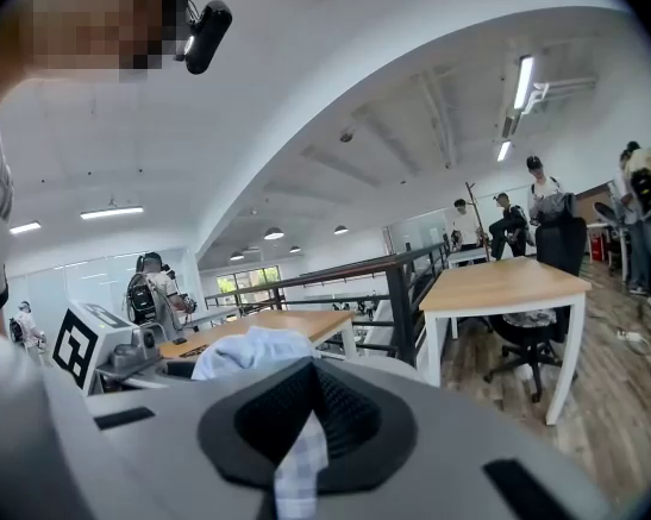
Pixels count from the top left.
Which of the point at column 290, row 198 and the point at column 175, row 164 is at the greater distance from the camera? the point at column 290, row 198
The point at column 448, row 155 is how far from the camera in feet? 14.2 ft
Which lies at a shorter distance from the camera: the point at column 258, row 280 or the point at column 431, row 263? the point at column 431, row 263
